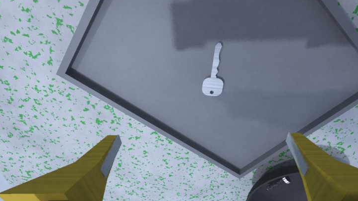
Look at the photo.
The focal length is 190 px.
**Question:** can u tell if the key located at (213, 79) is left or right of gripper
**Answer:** right

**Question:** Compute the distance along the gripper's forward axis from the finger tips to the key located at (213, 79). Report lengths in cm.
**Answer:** about 8.3 cm

